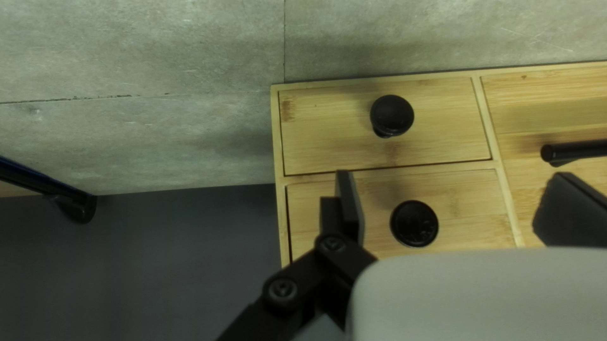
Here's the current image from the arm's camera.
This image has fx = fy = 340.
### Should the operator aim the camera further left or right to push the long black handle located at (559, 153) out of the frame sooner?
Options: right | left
left

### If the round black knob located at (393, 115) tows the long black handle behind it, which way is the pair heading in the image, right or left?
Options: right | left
left

